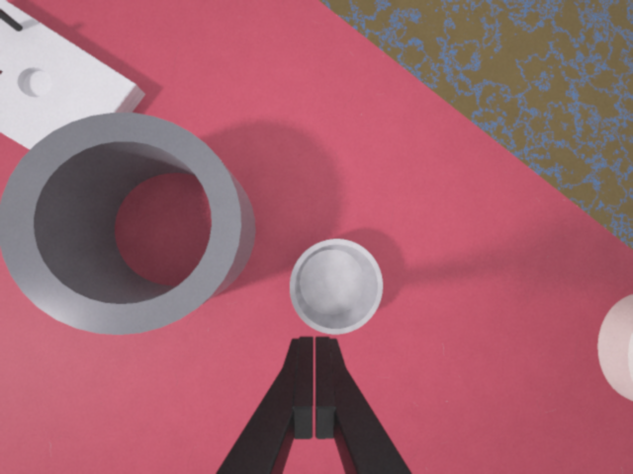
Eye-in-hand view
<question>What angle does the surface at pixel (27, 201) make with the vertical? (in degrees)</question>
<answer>90</answer>
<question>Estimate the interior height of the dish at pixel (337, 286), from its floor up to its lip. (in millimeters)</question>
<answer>17</answer>
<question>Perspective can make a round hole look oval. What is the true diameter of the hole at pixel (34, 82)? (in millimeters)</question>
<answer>18</answer>
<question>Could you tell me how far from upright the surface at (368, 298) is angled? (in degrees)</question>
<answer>12</answer>
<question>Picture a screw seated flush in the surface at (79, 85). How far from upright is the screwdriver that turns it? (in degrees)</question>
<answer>0</answer>
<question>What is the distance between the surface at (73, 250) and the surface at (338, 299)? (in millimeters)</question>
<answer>153</answer>
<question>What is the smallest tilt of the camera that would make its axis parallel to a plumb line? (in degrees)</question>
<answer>7</answer>
